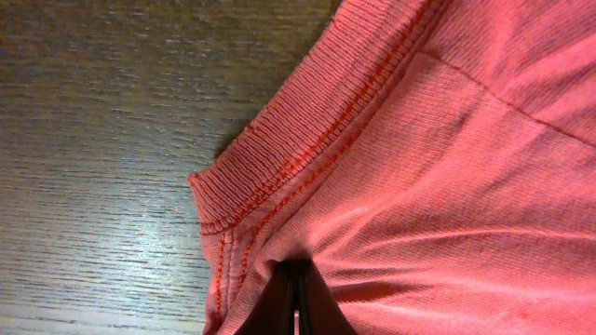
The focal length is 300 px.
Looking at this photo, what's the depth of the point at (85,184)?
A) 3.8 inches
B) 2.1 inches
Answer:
A
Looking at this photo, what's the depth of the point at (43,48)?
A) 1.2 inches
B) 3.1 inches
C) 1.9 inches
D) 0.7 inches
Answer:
B
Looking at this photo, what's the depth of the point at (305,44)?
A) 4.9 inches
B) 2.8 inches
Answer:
B
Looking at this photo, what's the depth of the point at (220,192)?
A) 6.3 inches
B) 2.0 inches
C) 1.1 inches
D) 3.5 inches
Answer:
D
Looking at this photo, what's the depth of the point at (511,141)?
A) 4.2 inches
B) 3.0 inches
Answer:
B
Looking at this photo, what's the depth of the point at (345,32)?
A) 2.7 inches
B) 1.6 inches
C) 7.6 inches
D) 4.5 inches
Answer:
A
